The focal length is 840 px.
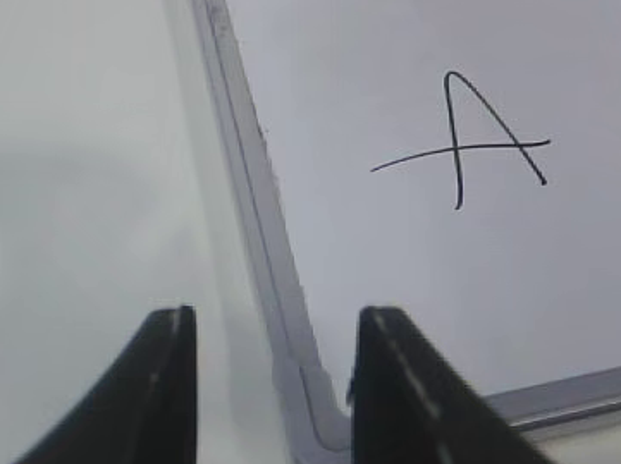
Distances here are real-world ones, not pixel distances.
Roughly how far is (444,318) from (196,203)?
0.391 feet

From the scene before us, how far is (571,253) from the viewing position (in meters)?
0.359

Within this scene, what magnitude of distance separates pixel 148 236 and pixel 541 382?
0.170m

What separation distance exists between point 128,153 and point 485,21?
0.634 ft

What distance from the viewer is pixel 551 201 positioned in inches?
14.66

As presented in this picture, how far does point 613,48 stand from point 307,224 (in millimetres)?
180

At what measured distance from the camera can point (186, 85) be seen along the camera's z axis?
41.7cm

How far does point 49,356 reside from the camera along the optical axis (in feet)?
1.118

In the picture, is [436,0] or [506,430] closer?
[506,430]

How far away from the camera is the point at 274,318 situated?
34.6 centimetres

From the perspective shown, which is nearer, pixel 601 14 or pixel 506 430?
pixel 506 430

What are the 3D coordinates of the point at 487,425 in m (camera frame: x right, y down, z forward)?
(0.018, 0.019, 0.090)

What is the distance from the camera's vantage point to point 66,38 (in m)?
0.436

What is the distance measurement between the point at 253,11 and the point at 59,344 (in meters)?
0.202

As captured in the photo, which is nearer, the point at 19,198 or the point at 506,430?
the point at 506,430

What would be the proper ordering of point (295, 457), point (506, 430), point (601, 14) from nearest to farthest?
point (506, 430) → point (295, 457) → point (601, 14)

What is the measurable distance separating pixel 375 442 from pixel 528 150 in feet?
0.995

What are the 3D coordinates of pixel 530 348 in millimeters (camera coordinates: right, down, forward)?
(84, 44, 337)

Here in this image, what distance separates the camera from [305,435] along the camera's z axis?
1.047ft

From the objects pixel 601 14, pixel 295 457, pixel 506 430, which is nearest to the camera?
pixel 506 430

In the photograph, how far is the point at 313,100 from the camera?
405 mm

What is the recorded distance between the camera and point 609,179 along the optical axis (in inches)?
14.88

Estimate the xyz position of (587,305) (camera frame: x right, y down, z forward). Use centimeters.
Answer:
(10.8, 2.8, 34.6)
